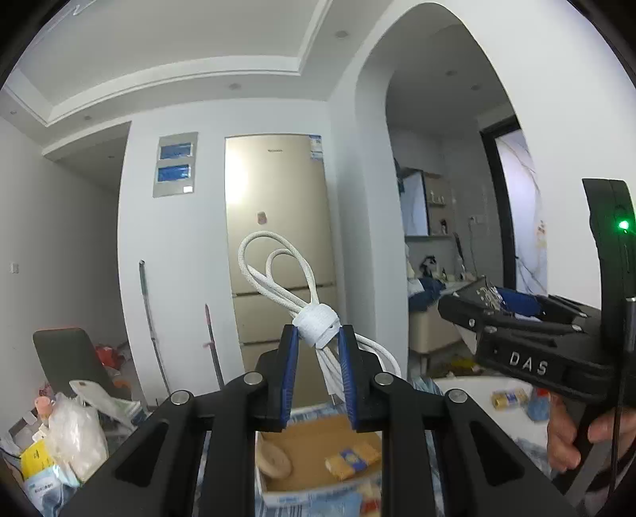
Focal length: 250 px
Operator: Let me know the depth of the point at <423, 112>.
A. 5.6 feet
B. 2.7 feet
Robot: A
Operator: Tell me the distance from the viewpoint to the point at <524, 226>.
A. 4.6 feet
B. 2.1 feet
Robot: A
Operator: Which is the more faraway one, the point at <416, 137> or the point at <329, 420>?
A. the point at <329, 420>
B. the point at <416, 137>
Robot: B
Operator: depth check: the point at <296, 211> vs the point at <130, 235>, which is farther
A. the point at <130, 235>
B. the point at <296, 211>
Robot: A
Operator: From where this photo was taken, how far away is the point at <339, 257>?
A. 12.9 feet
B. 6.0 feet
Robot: B
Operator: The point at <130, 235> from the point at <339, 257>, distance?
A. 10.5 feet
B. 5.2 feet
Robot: B
